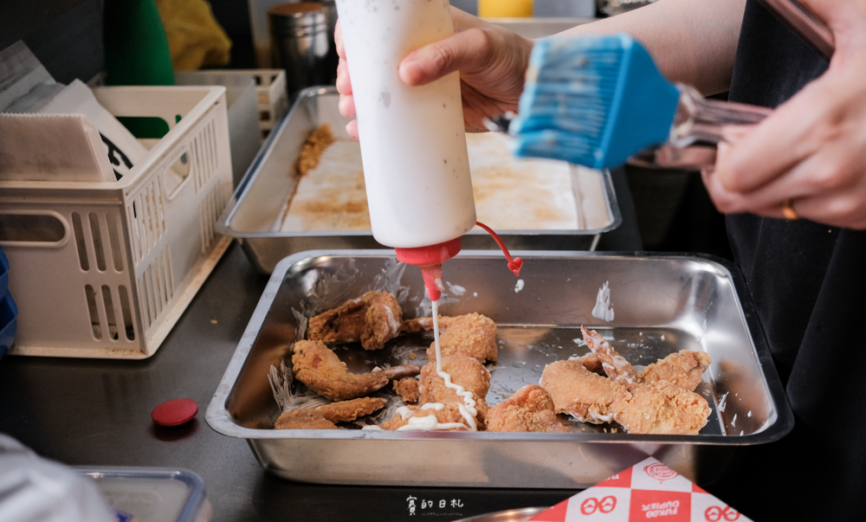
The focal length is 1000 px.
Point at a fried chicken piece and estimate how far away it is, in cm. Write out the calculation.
Position in the image: (337, 373)
Endpoints: (293, 364), (417, 374)
Size in pixels = √((417 − 293)² + (374 − 364)²) = 124 px
Physical size ≈ 8.3 cm
Distance from the camera = focal length × physical size ÷ size in pixels = 1000 × 8.3 ÷ 124 = 66.9 cm
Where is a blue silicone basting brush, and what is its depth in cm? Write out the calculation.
Position in the image: (610, 104)
Endpoints: (521, 96), (763, 117)
Size in pixels = √((763 − 521)² + (117 − 96)²) = 243 px
Physical size ≈ 10.5 cm
Distance from the camera = focal length × physical size ÷ size in pixels = 1000 × 10.5 ÷ 243 = 43.2 cm
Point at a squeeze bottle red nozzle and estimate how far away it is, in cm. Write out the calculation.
Position in the image: (442, 255)
Endpoints: (397, 260), (521, 259)
Size in pixels = √((521 − 397)² + (260 − 259)²) = 124 px
Physical size ≈ 6.7 cm
Distance from the camera = focal length × physical size ÷ size in pixels = 1000 × 6.7 ÷ 124 = 54.0 cm
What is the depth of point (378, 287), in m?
0.750
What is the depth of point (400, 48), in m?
0.491
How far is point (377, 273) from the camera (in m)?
0.744
